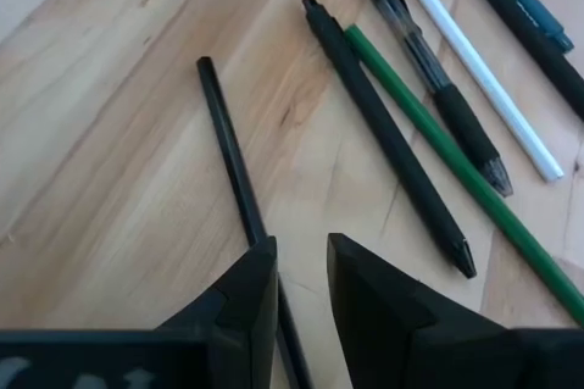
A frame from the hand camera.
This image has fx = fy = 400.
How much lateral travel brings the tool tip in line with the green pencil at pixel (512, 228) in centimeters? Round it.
right: 9
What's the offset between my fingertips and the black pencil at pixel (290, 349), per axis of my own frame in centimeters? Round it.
left: 0 / down: 4 / forward: 1
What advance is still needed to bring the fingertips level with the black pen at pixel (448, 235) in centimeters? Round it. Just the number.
4
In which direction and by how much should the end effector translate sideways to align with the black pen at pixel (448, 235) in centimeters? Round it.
right: 6
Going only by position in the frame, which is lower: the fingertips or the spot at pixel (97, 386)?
the spot at pixel (97, 386)
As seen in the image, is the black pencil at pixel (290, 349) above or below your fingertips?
below
